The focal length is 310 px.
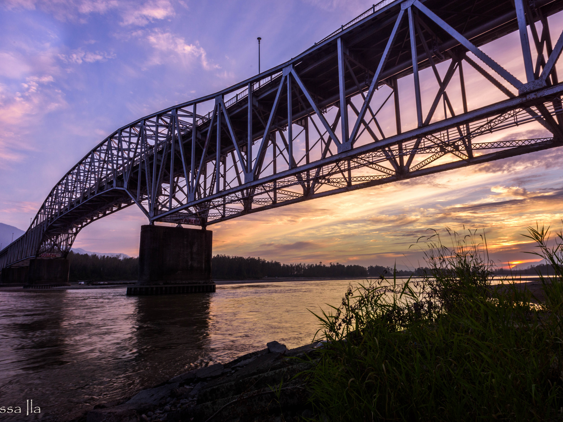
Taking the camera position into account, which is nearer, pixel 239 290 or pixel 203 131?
pixel 203 131

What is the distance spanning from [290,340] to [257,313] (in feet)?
29.7

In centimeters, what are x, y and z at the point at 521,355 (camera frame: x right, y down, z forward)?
(196, 118, 254)

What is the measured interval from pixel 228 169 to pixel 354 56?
15.8 meters

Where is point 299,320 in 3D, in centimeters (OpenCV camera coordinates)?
(93, 570, 1622)

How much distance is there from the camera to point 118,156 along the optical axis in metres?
46.0

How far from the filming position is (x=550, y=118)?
1371 cm

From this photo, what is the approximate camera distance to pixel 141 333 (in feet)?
43.5

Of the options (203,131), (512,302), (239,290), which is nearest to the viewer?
(512,302)

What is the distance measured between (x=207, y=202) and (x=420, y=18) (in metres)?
23.5

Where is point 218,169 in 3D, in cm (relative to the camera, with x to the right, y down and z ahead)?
(-556, -363, 2722)

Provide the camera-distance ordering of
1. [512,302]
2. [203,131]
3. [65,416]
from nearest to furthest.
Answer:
1. [512,302]
2. [65,416]
3. [203,131]

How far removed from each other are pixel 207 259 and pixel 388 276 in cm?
3388

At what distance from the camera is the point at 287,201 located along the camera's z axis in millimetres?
28562

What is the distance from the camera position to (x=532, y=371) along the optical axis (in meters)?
2.41

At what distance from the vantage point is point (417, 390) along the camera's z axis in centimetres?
251

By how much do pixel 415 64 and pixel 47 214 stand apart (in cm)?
8606

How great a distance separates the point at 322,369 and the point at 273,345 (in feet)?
15.6

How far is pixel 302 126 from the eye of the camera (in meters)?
29.1

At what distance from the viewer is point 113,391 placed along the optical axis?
6.47 m

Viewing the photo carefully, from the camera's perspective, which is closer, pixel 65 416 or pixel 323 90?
pixel 65 416

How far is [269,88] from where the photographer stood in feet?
83.6

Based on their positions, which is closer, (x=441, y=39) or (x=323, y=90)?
(x=441, y=39)
